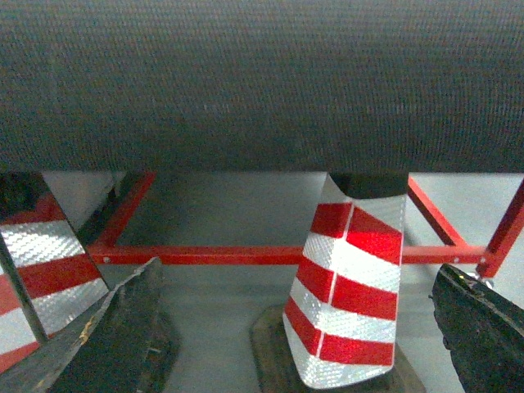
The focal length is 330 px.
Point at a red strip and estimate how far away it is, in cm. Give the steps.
Pixel: (332, 216)
Edges: (327, 235), (334, 203)
Size in the image = √((334 - 327)² + (235 - 203)²) = 33 px
Actual size ≈ 5.7 cm
Distance from the camera = focal length · actual size / size in the image = 330 · 5.7 / 33 = 57.0 cm
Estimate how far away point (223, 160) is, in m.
0.14
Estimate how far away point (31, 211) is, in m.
0.50
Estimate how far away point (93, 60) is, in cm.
11.2
